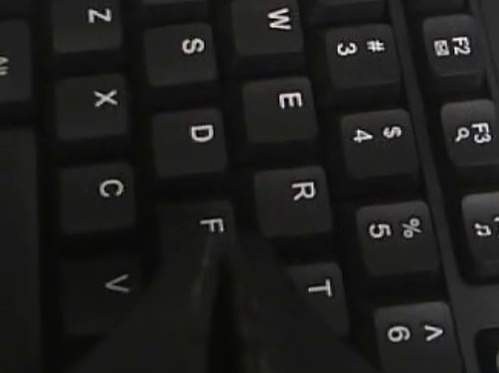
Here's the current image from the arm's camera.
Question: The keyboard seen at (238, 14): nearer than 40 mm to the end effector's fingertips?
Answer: No.

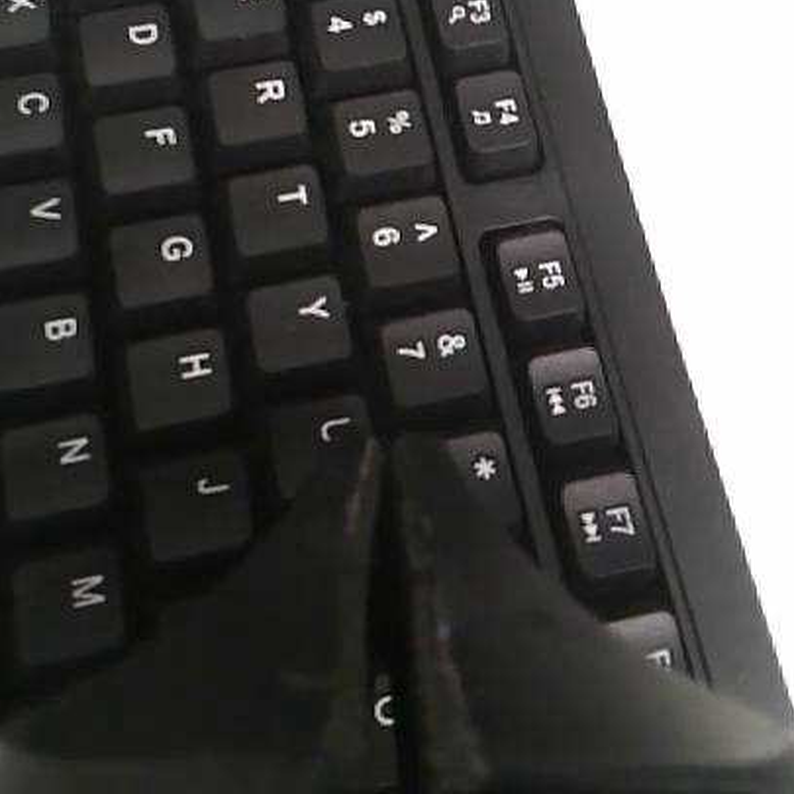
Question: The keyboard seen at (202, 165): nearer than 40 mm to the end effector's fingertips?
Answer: No.

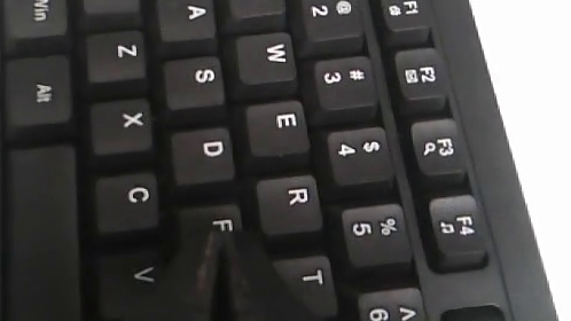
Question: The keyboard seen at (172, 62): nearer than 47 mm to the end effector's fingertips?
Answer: No.

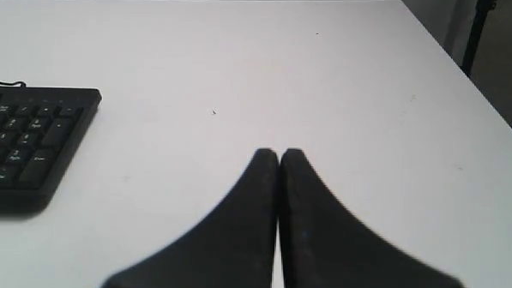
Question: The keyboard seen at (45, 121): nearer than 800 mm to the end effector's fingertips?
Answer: Yes.

